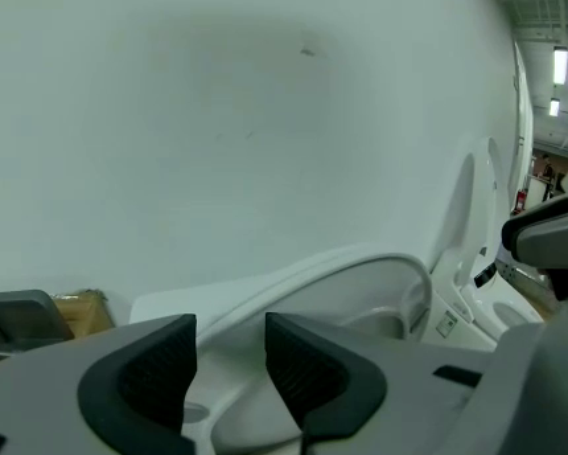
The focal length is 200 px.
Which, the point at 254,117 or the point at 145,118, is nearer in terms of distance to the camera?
the point at 145,118

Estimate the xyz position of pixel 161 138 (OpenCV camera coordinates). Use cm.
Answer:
(-16.5, -12.7, 22.8)

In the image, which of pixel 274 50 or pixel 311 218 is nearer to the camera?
pixel 274 50

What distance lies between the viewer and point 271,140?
0.308m

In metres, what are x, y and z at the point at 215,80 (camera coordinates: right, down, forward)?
(-0.087, -0.213, 0.234)

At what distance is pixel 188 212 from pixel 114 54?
26.2 centimetres

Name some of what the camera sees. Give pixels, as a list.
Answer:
- seat (371, 275)

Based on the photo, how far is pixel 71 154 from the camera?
168 mm

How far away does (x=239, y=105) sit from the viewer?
26.4cm

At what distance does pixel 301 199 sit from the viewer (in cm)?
37.6

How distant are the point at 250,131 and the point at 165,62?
0.528 feet

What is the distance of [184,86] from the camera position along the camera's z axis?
216 millimetres

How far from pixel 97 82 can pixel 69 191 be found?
0.544ft

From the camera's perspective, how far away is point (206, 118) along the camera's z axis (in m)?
0.248

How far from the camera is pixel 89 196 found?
0.657 feet

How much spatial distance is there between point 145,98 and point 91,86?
0.083 metres

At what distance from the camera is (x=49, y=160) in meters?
0.151

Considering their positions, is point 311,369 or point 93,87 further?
point 93,87
